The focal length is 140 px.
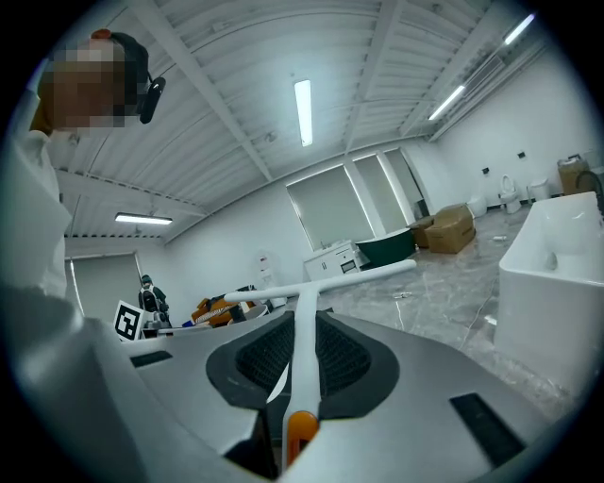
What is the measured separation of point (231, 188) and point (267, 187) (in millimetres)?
855

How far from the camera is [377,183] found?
10.667 feet

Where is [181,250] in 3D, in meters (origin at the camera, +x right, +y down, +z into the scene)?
(-3.561, 0.258, 3.318)

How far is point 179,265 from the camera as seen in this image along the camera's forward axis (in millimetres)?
3313

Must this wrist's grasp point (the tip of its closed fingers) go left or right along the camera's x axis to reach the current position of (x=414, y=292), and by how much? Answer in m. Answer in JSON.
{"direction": "right", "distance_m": 1.362}

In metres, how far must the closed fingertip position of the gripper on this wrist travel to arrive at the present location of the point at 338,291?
2.688

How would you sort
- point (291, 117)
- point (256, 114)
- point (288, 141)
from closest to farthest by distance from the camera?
point (256, 114), point (291, 117), point (288, 141)

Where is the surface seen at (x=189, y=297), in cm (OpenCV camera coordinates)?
(-341.0, 164.5, 331.6)

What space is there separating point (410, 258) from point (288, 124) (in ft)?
10.756

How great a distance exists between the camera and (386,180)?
10.635 feet

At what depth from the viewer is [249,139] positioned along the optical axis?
172.2cm

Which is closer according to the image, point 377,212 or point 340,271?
point 340,271

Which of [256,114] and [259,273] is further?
[259,273]

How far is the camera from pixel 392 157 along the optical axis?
3225mm

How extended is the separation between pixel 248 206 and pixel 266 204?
459 millimetres

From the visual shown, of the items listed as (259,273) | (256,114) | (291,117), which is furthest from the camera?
(259,273)

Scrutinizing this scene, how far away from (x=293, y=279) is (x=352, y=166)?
10.242 ft

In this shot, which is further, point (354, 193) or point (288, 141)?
point (354, 193)

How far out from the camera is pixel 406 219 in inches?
127.03

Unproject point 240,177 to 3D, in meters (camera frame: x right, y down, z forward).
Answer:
(-1.407, -1.367, 2.744)

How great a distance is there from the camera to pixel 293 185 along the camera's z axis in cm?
333.0

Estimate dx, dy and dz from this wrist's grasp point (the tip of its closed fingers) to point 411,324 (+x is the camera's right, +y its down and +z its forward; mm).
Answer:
(1020, 737, 952)

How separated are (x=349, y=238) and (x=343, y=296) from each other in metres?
1.488

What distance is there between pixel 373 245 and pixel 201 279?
4.307 m

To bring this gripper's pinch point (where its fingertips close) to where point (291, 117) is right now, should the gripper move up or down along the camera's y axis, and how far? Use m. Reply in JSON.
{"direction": "up", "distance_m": 1.947}

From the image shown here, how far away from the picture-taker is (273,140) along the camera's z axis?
1678mm

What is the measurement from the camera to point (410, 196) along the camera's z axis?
3.249 metres
